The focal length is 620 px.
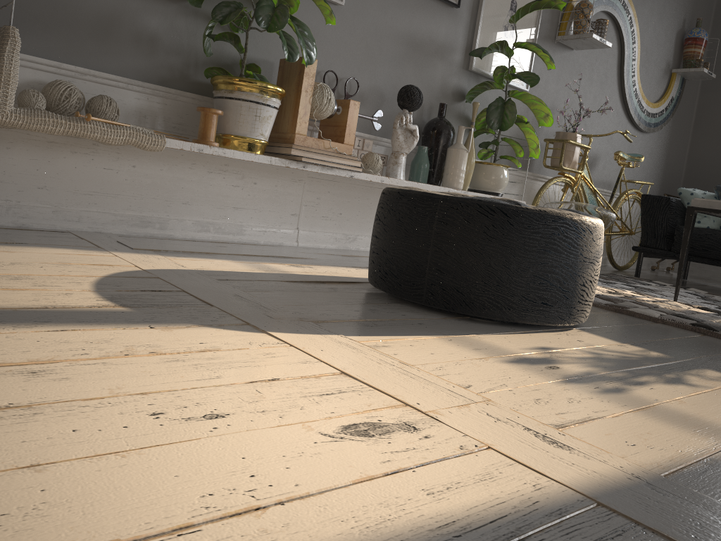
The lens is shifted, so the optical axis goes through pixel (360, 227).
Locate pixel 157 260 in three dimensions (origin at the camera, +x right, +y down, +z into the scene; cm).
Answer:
(-63, 10, 192)

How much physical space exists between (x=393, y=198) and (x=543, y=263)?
48cm

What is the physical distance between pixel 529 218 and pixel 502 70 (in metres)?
2.20

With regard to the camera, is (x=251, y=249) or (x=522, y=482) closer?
(x=522, y=482)

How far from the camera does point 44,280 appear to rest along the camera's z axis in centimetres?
142

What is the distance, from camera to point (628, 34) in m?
4.66

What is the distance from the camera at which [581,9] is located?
13.3 ft

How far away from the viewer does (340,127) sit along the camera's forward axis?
281 centimetres

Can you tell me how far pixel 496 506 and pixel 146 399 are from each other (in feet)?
1.51

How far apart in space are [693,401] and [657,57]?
4.58 metres

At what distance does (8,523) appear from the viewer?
1.68 feet

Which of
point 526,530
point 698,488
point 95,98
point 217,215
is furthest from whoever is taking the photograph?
point 217,215

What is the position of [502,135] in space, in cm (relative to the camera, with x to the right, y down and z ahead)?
(87, -57, 384)

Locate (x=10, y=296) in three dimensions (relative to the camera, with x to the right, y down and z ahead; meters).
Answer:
(-0.69, 0.14, 1.23)

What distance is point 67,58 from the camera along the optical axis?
7.35 feet

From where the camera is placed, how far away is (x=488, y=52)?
3440mm

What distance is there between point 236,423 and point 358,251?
242cm

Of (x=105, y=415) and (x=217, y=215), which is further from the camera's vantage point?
(x=217, y=215)

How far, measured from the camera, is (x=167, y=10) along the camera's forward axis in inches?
96.4

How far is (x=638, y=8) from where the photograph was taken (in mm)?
4772

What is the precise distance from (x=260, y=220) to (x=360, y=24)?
1089mm

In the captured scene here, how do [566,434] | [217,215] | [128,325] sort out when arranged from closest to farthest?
[566,434]
[128,325]
[217,215]

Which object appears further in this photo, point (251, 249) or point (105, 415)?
point (251, 249)
